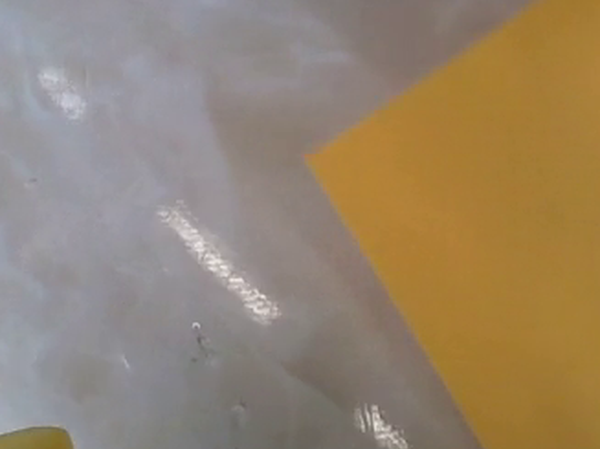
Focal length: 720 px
Operator: Tell me the distance from the camera to point <378, 19>. I need it in inches.
Robot: 6 inches
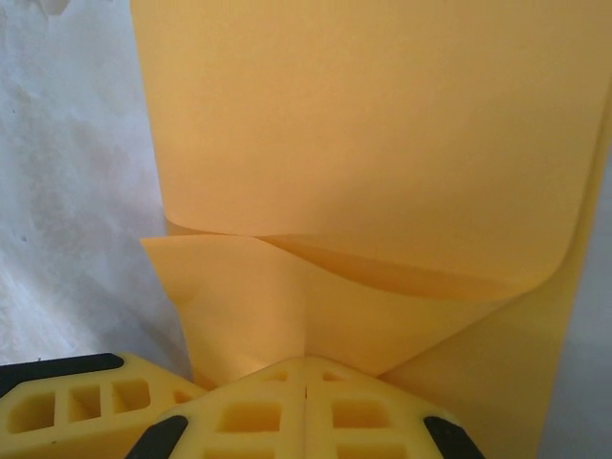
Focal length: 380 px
Operator: Tell me the distance from the camera to point <204, 48>. I need it in inches.
Robot: 3 inches
